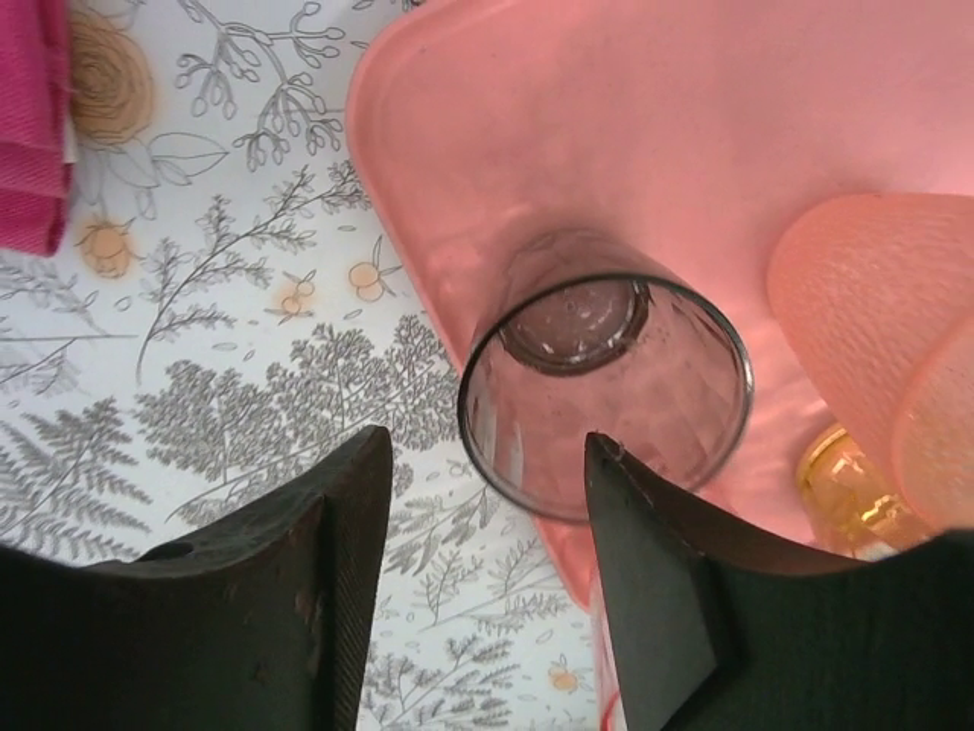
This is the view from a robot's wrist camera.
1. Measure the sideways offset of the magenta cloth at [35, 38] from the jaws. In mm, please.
Left 121 millimetres
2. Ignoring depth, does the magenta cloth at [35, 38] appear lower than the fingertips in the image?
No
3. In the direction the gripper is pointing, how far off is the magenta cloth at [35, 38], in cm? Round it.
8 centimetres
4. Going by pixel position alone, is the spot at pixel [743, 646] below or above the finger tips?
Below
